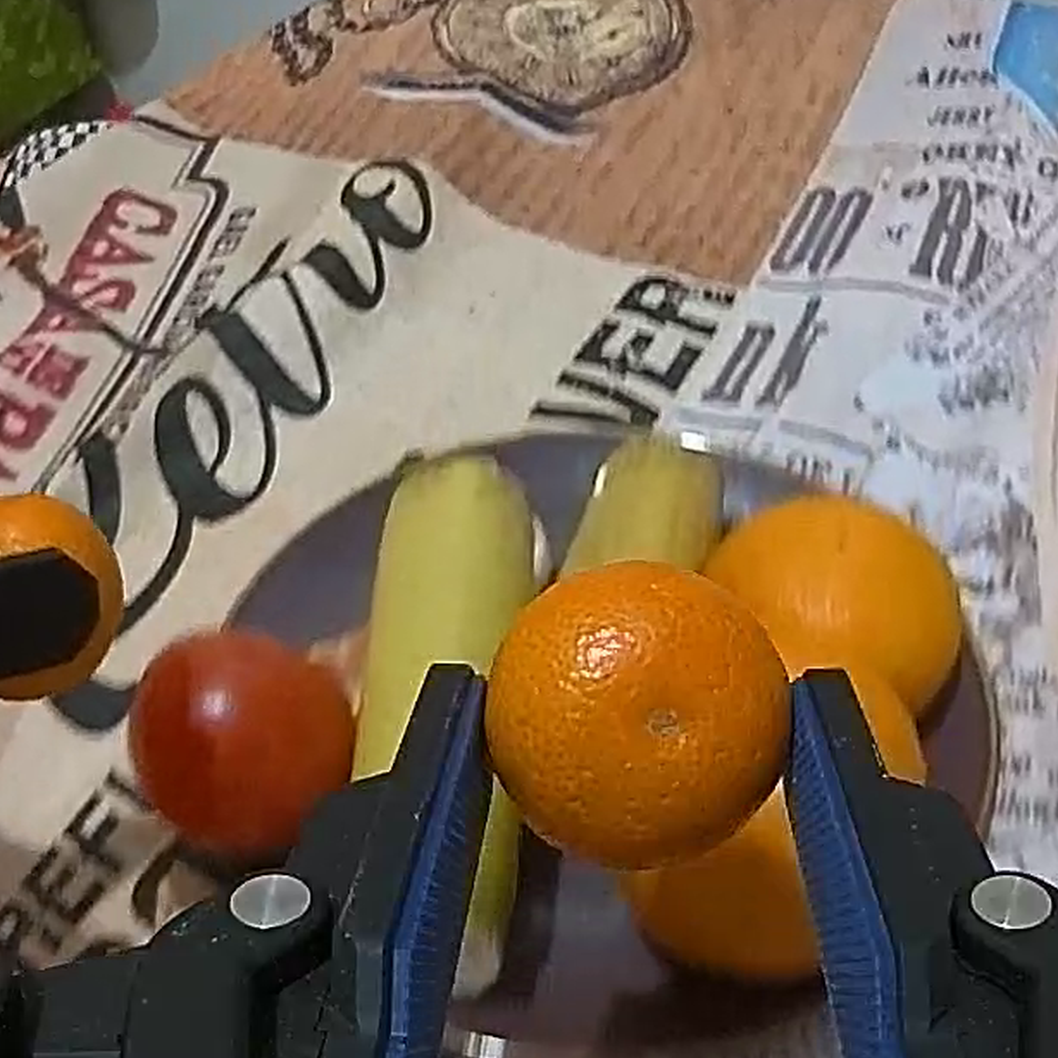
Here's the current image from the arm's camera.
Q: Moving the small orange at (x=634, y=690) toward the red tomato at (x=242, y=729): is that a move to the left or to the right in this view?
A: left
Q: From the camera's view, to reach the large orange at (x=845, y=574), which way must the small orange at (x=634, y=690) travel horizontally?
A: right
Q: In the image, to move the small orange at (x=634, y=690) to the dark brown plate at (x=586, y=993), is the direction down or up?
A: down
